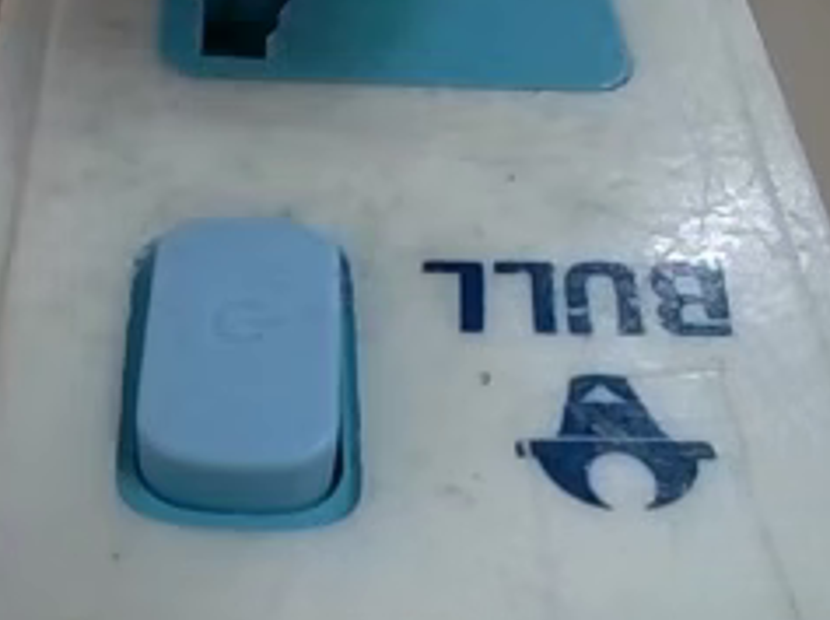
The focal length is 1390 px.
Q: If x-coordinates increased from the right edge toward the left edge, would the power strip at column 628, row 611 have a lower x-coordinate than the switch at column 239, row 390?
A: yes
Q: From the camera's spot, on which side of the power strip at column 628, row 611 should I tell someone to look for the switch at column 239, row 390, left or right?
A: left
